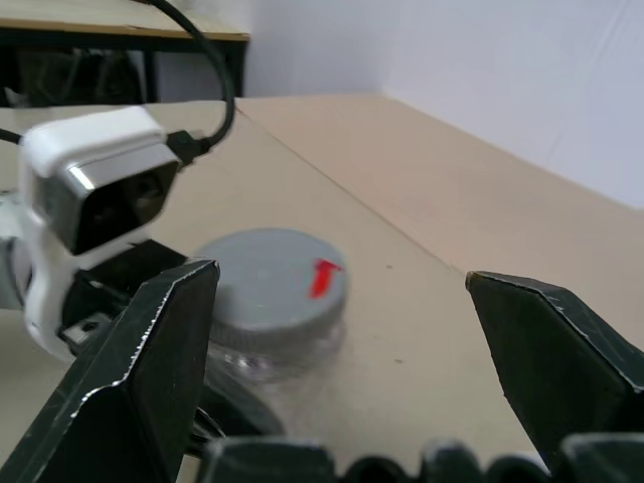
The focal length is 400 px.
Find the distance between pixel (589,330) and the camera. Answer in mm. 65 millimetres
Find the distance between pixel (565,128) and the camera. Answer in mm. 630 millimetres
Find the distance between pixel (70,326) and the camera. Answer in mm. 157 millimetres
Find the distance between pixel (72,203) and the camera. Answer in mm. 122 millimetres
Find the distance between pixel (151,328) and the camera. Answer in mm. 64 millimetres
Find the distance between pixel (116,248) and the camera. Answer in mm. 164 millimetres
